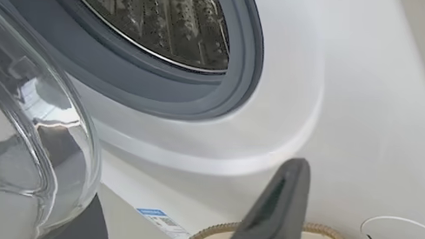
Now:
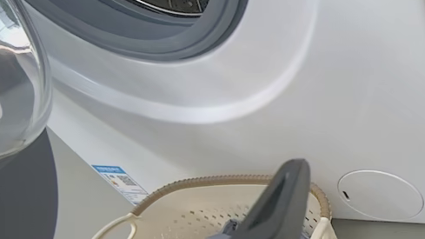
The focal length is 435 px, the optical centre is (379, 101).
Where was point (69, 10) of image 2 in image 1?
[106, 76]
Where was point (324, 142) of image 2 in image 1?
[344, 190]
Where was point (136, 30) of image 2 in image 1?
[166, 91]
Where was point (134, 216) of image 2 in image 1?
out of view
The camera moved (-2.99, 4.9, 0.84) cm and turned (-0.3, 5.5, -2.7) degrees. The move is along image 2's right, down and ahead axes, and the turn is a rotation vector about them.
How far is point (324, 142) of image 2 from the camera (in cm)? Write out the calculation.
Same point in image 1: (344, 190)
Lens distortion: small
With the camera's turn undone = (344, 190) rotated by (0.3, -5.5, 2.7) degrees = (297, 186)
Disparity in y = 186 - 142 = 44 px
Pixels from centre = 186 - 101 = 85 px
Depth = (focal length * move down - pixels from centre * move ahead) / disparity = (435 * 4.9 - 85 * 0.84) / 44 = (2131.5 - 71.4) / 44 = 2060.1 / 44 = 46.8 cm
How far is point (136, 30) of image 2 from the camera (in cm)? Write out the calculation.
Same point in image 1: (166, 91)
Lens distortion: small
With the camera's turn undone = (166, 91) rotated by (0.3, -5.5, 2.7) degrees = (112, 77)
Disparity in y = 77 - 30 = 47 px
Pixels from centre = 77 - 101 = -24 px
Depth = (focal length * move down - pixels from centre * move ahead) / disparity = (435 * 4.9 - (-24) * 0.84) / 47 = (2131.5 - (-20.16)) / 47 = 2151.66 / 47 = 45.8 cm
